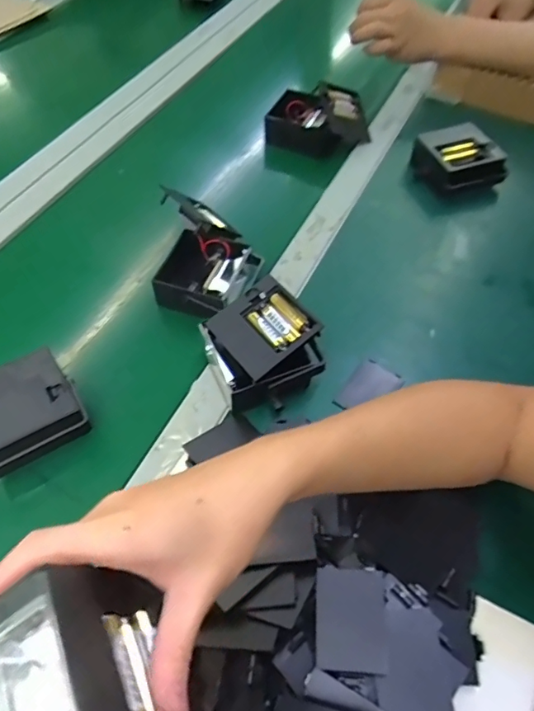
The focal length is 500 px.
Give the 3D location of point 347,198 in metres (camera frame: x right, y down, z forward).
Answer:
(0.102, -0.201, 0.641)

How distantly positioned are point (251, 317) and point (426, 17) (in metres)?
0.790

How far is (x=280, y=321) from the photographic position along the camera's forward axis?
0.459 meters

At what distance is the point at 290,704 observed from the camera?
0.311 meters

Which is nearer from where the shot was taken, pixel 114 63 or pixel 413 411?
pixel 413 411

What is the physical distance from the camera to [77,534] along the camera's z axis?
0.787ft

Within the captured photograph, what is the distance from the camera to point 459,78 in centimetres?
79.1

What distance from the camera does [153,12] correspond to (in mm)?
1225

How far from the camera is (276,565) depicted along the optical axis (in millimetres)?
364

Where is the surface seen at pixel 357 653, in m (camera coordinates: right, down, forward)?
(0.059, 0.194, 0.330)

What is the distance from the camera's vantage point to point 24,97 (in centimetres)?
125.6

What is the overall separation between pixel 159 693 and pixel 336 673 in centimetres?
14.9

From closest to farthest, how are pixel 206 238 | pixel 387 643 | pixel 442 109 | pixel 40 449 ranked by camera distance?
pixel 387 643, pixel 40 449, pixel 206 238, pixel 442 109

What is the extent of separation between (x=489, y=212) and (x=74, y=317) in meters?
0.576

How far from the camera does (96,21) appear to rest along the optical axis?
47.86 inches

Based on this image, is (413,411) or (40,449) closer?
(413,411)

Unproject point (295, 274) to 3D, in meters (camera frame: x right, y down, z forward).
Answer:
(0.032, -0.091, 0.563)

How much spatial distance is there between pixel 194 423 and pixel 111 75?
1.192 m

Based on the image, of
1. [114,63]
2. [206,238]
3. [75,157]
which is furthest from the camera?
[114,63]

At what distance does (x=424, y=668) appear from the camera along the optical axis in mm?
328

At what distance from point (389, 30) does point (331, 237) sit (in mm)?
343

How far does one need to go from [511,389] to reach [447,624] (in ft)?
0.567

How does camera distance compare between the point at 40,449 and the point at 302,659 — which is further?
the point at 40,449
